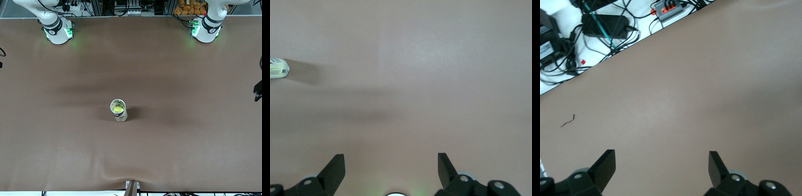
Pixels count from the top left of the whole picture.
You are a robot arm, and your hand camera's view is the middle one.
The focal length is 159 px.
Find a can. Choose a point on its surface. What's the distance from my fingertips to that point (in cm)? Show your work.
Where the fingertips would meet: pixel (391, 156), depth ≈ 16.4 cm
Can: pixel (279, 68), depth ≈ 54.3 cm
Ahead = object depth - fingertip depth = 54.3 - 16.4 = 37.9 cm
Right of the fingertips ≈ -41.4 cm
Down from the fingertips ≈ -16.6 cm
Straight-line distance = √(ahead² + right² + down²) = √(37.9² + (-41.4)² + (-16.6)²) = 58.5 cm
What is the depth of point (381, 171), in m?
0.682
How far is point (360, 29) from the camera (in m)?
0.575
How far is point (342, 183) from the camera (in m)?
0.693
